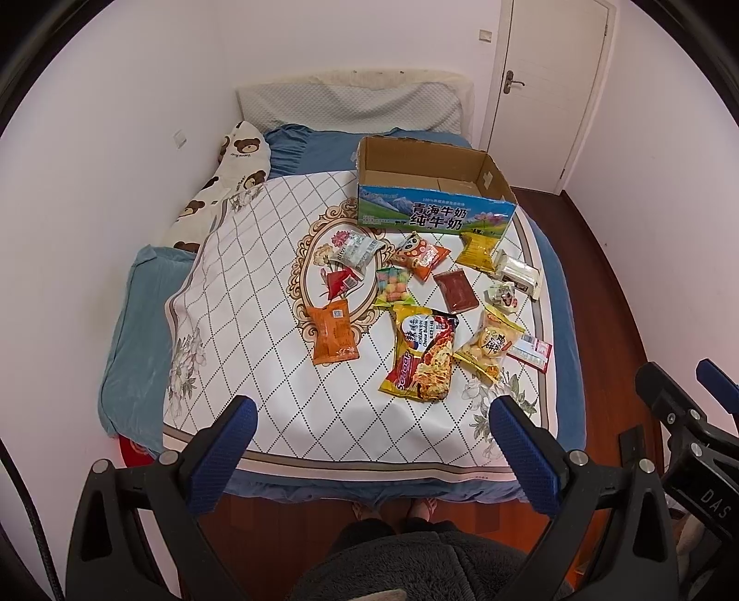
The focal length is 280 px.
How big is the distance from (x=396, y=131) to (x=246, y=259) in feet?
4.801

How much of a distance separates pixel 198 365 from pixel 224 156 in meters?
1.288

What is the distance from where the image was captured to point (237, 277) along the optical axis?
0.513 metres

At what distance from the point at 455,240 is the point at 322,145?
128.3 cm

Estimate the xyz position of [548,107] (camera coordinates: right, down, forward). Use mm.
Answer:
(1262, -1468, 1310)

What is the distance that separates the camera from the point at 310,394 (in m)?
0.418

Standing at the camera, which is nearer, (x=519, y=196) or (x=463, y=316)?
(x=463, y=316)

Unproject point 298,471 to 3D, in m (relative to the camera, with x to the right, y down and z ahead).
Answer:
(-0.118, 0.257, 0.404)

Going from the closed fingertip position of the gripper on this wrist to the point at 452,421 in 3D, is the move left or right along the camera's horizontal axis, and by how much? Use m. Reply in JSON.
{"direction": "right", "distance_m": 0.123}

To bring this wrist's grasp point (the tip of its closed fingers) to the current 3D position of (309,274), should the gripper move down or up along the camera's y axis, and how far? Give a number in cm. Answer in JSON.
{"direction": "up", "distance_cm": 10.8}

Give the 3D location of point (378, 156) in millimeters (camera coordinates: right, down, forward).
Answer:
(21, -394, 635)

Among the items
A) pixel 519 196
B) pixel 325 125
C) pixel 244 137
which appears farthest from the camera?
pixel 519 196

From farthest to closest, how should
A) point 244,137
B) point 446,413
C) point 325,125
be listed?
point 325,125 → point 244,137 → point 446,413

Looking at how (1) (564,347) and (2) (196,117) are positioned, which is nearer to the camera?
(1) (564,347)

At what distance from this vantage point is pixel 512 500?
0.853 metres

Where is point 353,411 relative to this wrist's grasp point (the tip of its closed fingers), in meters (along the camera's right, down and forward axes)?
(-0.025, 0.110, 0.275)

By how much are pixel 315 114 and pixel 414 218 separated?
1.466 metres

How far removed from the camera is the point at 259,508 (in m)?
0.834

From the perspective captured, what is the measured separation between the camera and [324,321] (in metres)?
0.445

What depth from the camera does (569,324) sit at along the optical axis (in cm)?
45.4

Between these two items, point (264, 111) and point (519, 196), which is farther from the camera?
point (519, 196)

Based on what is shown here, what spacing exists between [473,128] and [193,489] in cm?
215.4

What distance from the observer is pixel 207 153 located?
3.733 ft

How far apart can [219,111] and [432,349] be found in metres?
1.703

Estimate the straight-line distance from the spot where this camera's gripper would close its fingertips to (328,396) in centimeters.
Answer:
30.8

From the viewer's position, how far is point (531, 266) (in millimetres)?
474

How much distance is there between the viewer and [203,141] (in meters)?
1.084
